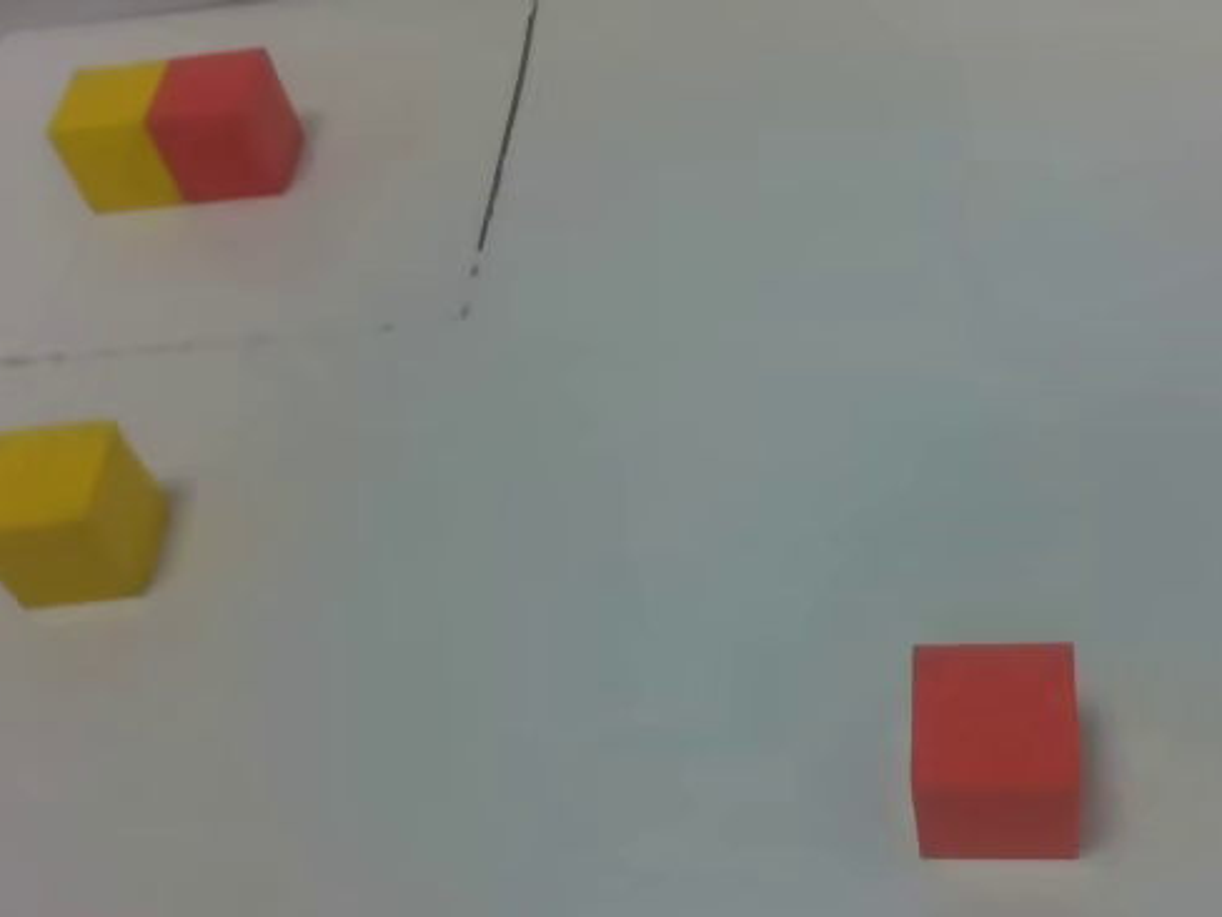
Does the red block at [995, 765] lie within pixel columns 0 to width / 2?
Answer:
No.
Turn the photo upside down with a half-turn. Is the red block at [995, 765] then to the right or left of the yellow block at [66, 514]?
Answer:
Left.
